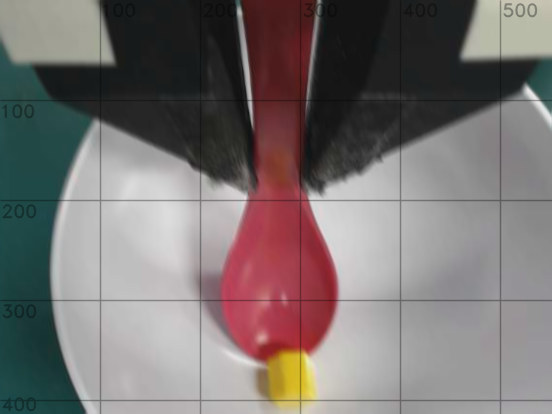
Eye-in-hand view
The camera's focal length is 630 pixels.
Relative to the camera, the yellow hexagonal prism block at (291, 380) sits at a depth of 19.8 centimeters.
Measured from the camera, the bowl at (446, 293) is 22.1 centimeters away.
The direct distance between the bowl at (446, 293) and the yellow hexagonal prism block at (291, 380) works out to 6.4 centimeters.
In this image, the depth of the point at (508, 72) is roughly 8.2 centimeters.
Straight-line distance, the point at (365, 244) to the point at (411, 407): 5.7 centimeters.
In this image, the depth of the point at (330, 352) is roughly 22.4 centimeters.
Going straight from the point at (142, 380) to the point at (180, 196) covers 6.0 centimeters.
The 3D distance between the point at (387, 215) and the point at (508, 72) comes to 14.5 centimeters.
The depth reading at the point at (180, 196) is 20.9 centimeters.
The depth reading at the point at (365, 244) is 22.7 centimeters.
